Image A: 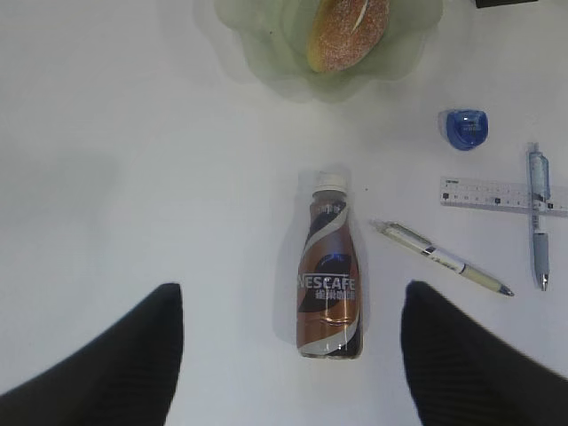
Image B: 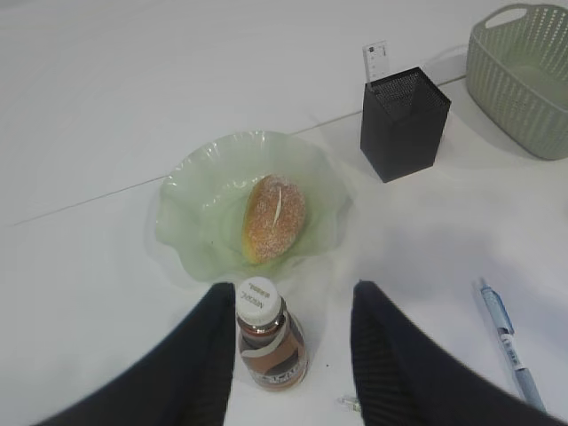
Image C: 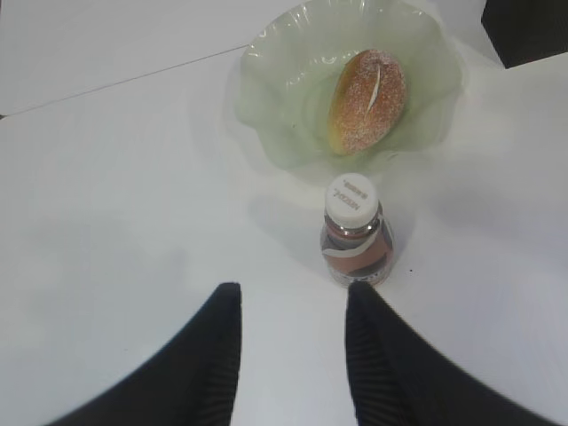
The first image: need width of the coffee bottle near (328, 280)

That'd be about 0.054 meters.

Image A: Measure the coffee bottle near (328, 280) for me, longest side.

Around 0.162 meters, longest side.

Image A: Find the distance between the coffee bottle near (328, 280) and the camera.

Maybe 0.372 meters.

